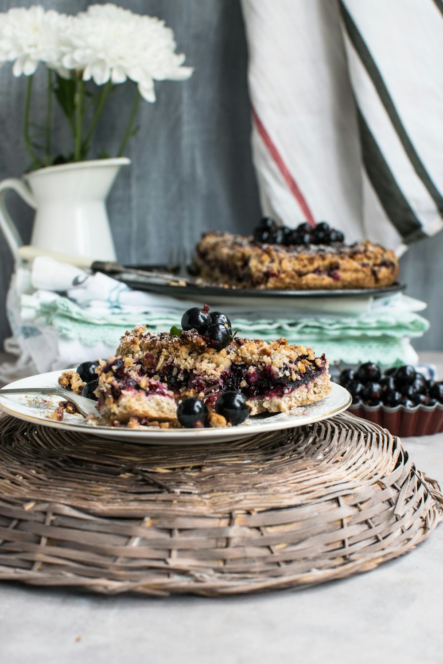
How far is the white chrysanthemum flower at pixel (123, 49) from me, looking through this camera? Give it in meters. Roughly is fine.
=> 0.80
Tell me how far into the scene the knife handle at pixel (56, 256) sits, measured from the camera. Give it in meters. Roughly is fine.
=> 0.78
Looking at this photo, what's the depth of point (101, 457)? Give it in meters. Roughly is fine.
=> 0.53
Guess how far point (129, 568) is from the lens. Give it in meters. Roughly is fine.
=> 0.49
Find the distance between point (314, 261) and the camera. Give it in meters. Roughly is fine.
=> 0.74
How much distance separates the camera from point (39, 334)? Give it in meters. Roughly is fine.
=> 0.75
